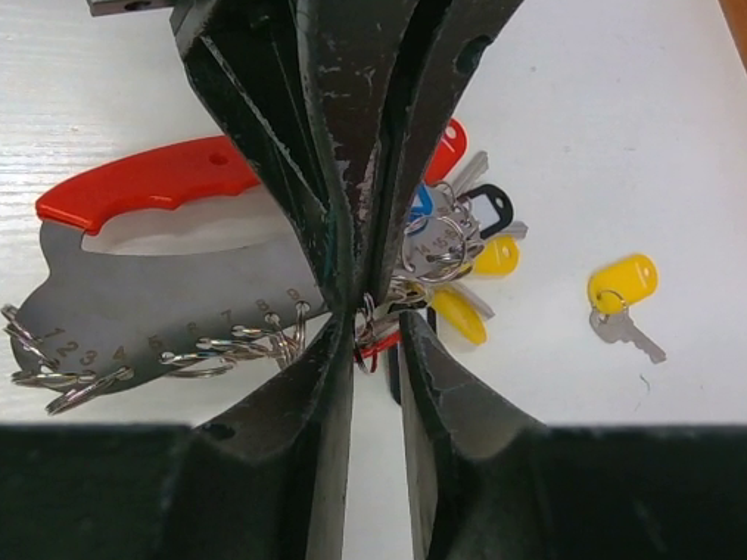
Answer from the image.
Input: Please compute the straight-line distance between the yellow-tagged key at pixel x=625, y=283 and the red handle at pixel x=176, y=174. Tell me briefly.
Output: Roughly 8.5 inches in a straight line.
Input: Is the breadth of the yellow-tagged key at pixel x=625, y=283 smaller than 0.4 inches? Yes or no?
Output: No.
